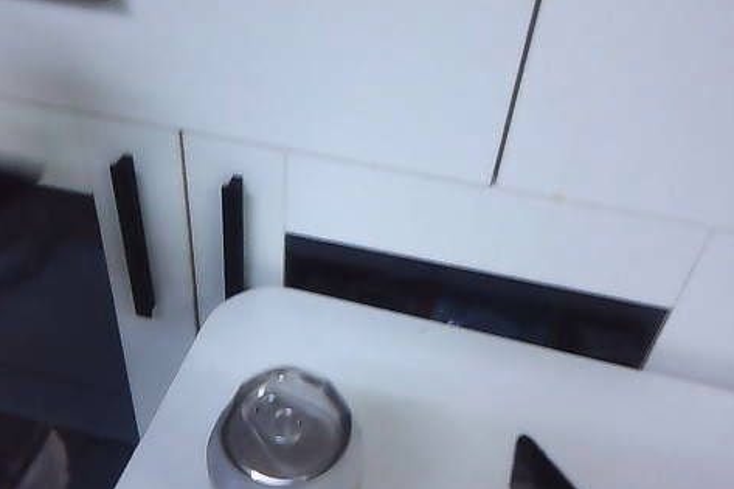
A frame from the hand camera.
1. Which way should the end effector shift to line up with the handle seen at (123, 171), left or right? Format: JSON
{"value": "left"}
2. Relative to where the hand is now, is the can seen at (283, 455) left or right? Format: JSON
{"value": "left"}
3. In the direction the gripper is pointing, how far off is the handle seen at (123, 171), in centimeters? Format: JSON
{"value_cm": 33.4}
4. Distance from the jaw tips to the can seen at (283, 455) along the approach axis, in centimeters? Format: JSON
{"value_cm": 11.3}
